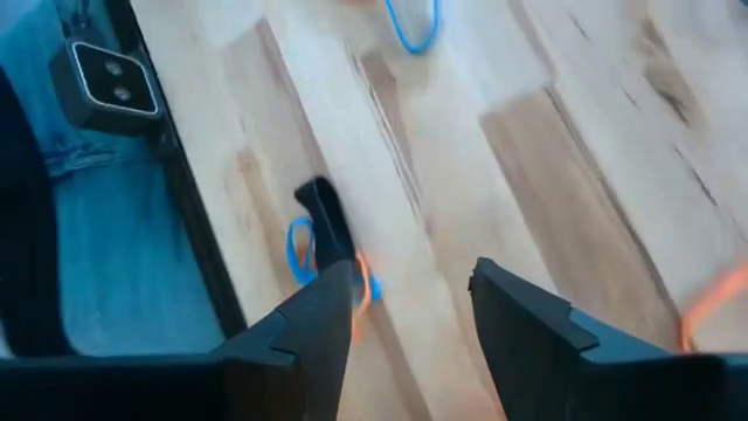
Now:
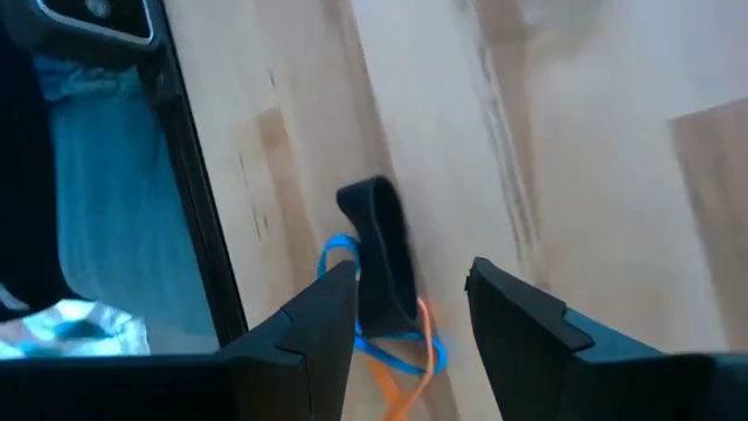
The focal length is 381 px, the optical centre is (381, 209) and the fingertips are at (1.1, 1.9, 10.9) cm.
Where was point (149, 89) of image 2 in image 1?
[152, 147]
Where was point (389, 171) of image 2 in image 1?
[325, 170]
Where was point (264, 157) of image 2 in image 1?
[243, 181]
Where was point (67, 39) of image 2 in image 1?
[106, 116]
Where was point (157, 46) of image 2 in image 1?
[160, 115]
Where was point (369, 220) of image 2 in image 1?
[317, 205]
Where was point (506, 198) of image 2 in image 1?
[400, 178]
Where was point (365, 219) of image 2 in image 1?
[314, 205]
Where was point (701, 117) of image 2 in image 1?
[494, 114]
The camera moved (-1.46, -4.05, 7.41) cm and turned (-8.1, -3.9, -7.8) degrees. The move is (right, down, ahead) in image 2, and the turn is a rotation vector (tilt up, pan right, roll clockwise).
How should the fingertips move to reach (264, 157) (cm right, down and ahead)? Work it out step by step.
Match in image 1: (243, 181)
Lens distortion: small
With the camera's turn undone = (243, 181) rotated by (8.1, 3.9, 7.8) degrees = (277, 110)
Shift in y = 110 - 157 = -47 px
Pixels from centre = 110 - 209 = -99 px
Depth = (focal length * move down - pixels from centre * move ahead) / shift = (381 * (-4.05) - (-99) * 7.41) / (-47) = (-1543.05 - (-733.59)) / (-47) = -809.46 / (-47) = 17.2 cm
Right of the camera = (x - centre x) * depth / focal length = (264 - 381) * 17.2 / 381 = -5.3 cm
Down from the camera = (y - centre y) * depth / focal length = (157 - 209) * 17.2 / 381 = -2.3 cm
From the fingertips = (right, down, depth) - fingertips = (-5.3, -2.3, 17.2) - (1.1, 1.9, 10.9) = (-6.4, -4.2, 6.3) cm
Between the fingers? no
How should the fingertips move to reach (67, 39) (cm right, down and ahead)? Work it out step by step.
Match in image 1: (106, 116)
Lens distortion: small
With the camera's turn undone = (106, 116) rotated by (8.1, 3.9, 7.8) degrees = (149, 27)
Shift in x = 149 - 67 = 82 px
Pixels from centre = 149 - 381 = -232 px
Depth = (focal length * move right - pixels from centre * move ahead) / shift = (381 * (-1.46) - (-232) * 7.41) / 82 = (-556.26 - (-1719.12)) / 82 = 1162.86 / 82 = 14.2 cm
Right of the camera ≈ -11.9 cm
Down from the camera ≈ -6.4 cm
From the fingertips = (right, down, depth) - fingertips = (-11.9, -6.4, 14.2) - (1.1, 1.9, 10.9) = (-13.0, -8.3, 3.3) cm
Between the fingers? no
